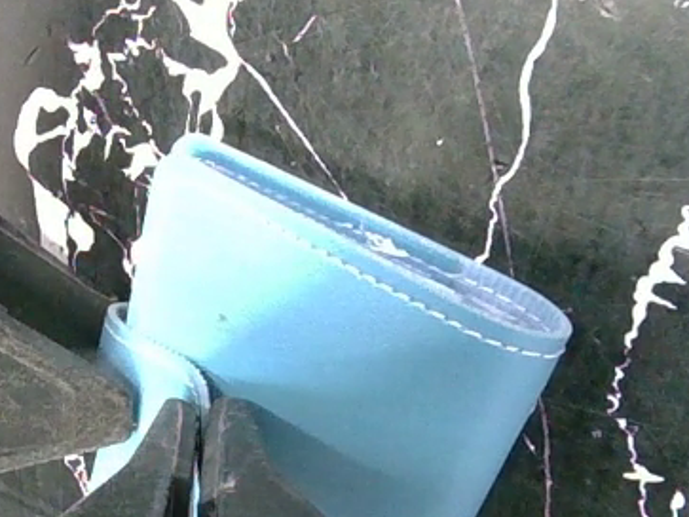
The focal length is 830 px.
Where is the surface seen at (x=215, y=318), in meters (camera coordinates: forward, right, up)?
(0.144, -0.023, -0.011)

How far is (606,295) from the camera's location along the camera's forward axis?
13.1 centimetres

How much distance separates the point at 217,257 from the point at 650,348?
71 mm

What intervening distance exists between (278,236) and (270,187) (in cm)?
1.2

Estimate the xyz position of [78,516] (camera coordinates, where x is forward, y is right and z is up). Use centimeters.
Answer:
(8.5, -2.9, -2.8)

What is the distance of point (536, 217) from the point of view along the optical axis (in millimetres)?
133

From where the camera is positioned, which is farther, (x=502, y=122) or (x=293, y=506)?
(x=502, y=122)

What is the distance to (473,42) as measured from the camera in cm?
13.0

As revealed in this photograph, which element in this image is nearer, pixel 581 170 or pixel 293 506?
pixel 293 506

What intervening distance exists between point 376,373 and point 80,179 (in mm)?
82

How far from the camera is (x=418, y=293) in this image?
0.412ft

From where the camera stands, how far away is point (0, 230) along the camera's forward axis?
0.514ft

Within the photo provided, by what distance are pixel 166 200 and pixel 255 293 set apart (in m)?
0.023

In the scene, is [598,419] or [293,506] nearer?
[293,506]

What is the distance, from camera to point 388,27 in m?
0.135

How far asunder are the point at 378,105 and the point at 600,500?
76mm

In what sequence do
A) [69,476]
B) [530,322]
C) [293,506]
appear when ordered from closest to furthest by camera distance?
[293,506], [530,322], [69,476]

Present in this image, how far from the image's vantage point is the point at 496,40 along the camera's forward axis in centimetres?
12.9

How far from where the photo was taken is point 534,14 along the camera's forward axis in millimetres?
125

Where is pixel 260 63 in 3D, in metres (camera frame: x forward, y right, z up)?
(0.146, -0.015, 0.034)

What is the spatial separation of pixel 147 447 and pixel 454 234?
0.201 feet

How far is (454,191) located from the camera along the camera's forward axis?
0.137 metres

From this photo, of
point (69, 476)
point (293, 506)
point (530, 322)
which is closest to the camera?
point (293, 506)
